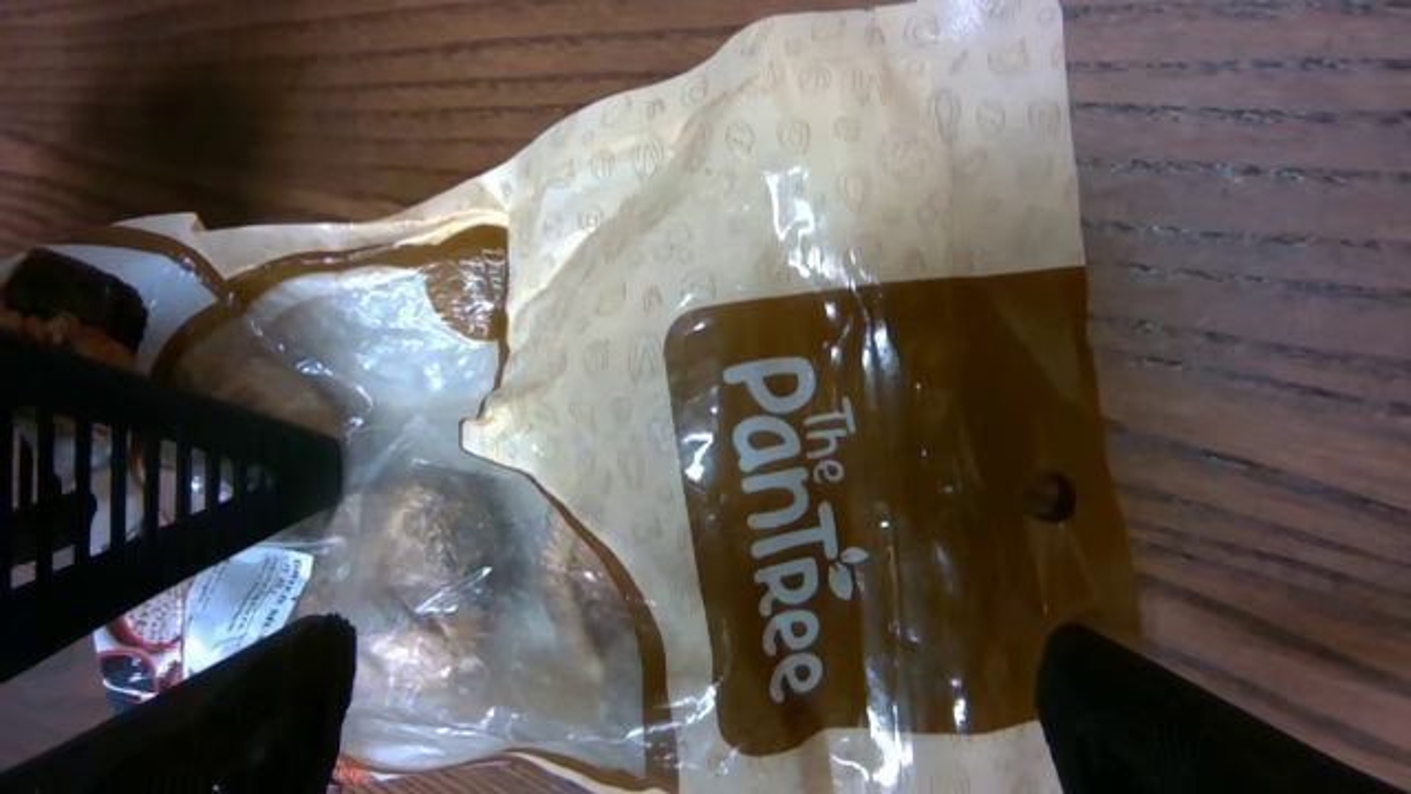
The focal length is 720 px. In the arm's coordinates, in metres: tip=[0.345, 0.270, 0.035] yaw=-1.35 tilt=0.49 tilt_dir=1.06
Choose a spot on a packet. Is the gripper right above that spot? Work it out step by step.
Packet: pixel (693, 365)
Spot straight below the gripper: (746, 599)
Error right in the picture ~ -0.010 m
Error up in the picture ~ 0.037 m
Picture right, in the arm's axes = (cos(yaw), sin(yaw)) = (cos(-1.35), sin(-1.35)) = (0.219, -0.976)
Picture up, in the arm's axes = (-sin(yaw), cos(yaw)) = (0.976, 0.219)
Move = error right * picture right + error up * picture up = -0.010 * (0.219, -0.976) + 0.037 * (0.976, 0.219) = (0.034, 0.018) m
New position = tip + move = (0.345, 0.270) + (0.034, 0.018) = (0.379, 0.288) m
Distance to move = sqrt(0.034**2 + 0.018**2) = 0.038 m
Lined up (within 0.02 m)? 0.038 >= 0.02, so no
